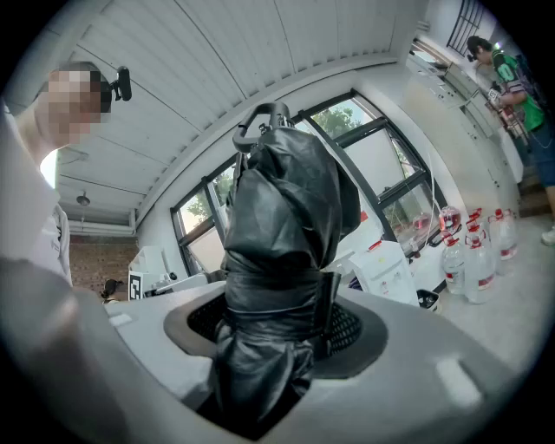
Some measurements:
the point at <179, 173> camera range (cm):
167
the point at <187, 205> depth estimate (cm):
210
depth order the point at <349, 153> vs the point at <287, 243> - farther:
point at <349, 153>
the point at <207, 244> distance to camera (cm):
192
the point at <378, 206> depth (cm):
116
